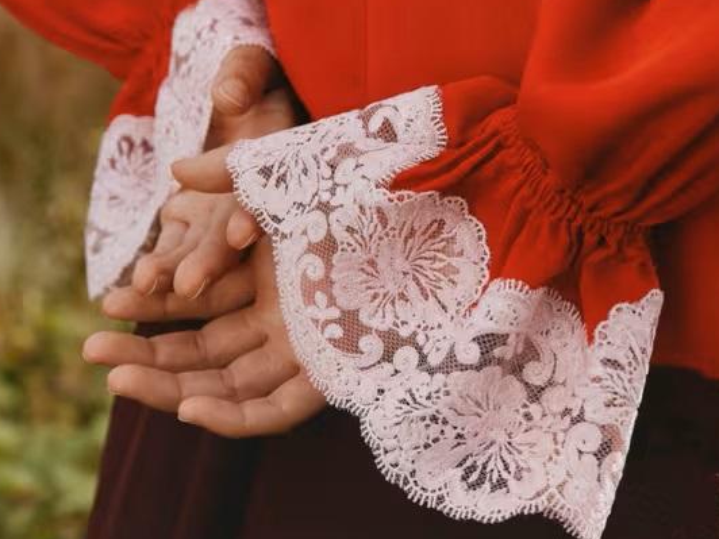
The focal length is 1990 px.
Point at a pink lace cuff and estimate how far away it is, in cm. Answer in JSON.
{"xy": [453, 315], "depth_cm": 91.4}
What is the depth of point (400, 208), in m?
0.92
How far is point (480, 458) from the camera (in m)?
0.90
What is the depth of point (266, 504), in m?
1.05
